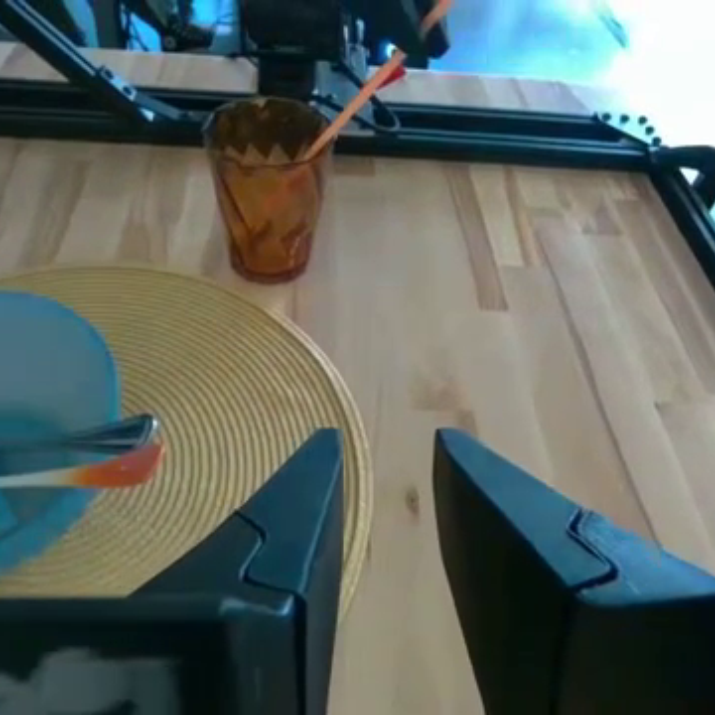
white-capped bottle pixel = no white-capped bottle in this image
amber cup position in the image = (x=267, y=183)
